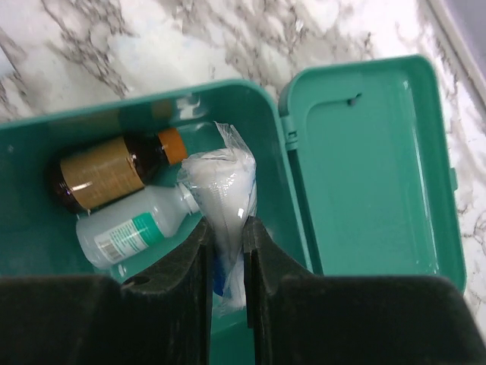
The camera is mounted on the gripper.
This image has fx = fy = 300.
For someone standing in front of the camera and facing it, is the white bottle at [135, 223] to their right or left?
Right
If this image had been mistakenly mirrored left-to-right, on which side of the brown bottle at [88, 179] would the orange cap at [175, 148] appear, right or left?
Left
Seen from in front of a backlit sign showing this photo, does the orange cap at [175, 148] appear to the left or right of the brown bottle at [88, 179]?
Right
